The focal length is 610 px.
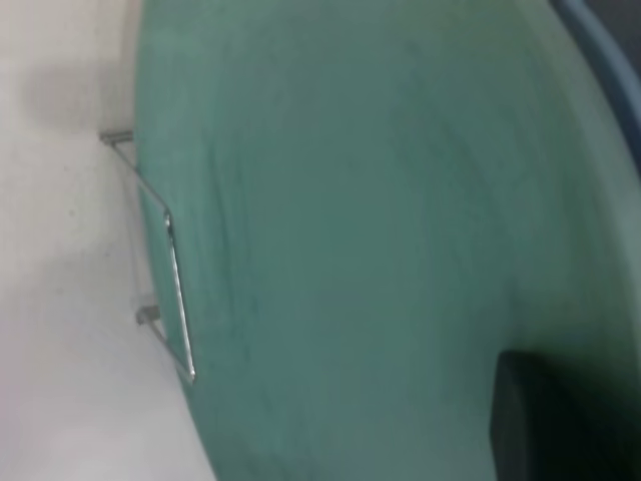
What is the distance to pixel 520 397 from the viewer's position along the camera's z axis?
0.106 metres

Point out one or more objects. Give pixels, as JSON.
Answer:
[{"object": "rack wire", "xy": [179, 291]}]

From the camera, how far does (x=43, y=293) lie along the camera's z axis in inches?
11.20

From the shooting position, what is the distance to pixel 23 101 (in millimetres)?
264

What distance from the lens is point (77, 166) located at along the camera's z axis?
0.915ft

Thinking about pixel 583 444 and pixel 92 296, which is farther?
pixel 92 296

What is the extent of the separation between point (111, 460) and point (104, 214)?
128 millimetres

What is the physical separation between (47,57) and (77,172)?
0.051 meters

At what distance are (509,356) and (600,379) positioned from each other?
1.7cm

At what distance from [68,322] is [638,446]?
255 millimetres

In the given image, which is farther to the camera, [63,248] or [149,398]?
[149,398]

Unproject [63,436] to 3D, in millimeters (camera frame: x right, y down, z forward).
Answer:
(-124, 94, 303)

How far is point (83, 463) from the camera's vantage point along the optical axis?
31.0 centimetres

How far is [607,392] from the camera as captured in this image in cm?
11.1

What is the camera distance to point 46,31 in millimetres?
262

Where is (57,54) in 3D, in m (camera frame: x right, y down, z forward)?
(-0.111, -0.083, 0.266)

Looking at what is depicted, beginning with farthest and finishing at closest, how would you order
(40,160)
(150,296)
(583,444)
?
(150,296)
(40,160)
(583,444)

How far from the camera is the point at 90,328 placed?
29.7cm
